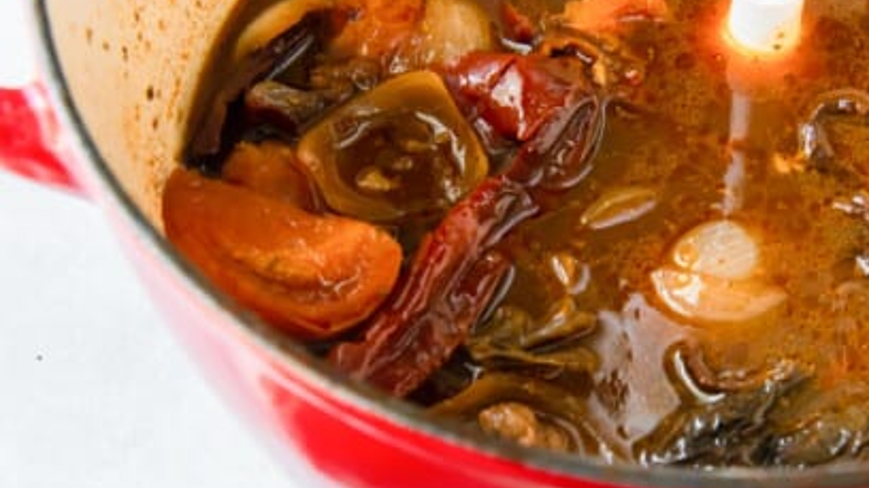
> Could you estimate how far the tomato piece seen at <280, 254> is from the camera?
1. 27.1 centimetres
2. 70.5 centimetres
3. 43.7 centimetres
2. 70.5 centimetres
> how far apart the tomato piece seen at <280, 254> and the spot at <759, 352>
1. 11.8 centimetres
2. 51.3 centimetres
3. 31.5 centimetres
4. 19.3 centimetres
1. 11.8 centimetres
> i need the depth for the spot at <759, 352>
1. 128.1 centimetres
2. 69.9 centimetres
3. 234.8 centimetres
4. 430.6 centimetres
2. 69.9 centimetres
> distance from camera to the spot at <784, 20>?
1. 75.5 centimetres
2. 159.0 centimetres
1. 75.5 centimetres
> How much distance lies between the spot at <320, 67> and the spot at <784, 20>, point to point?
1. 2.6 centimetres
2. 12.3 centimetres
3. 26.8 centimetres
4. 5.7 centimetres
2. 12.3 centimetres
